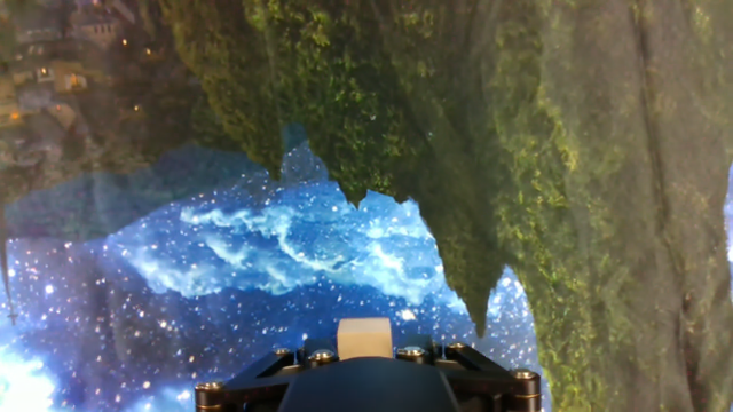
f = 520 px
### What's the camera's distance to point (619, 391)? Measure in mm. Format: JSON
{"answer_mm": 312}

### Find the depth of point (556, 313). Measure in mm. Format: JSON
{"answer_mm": 310}

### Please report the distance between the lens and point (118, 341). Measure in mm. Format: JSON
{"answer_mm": 309}

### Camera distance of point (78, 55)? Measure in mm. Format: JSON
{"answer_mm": 302}

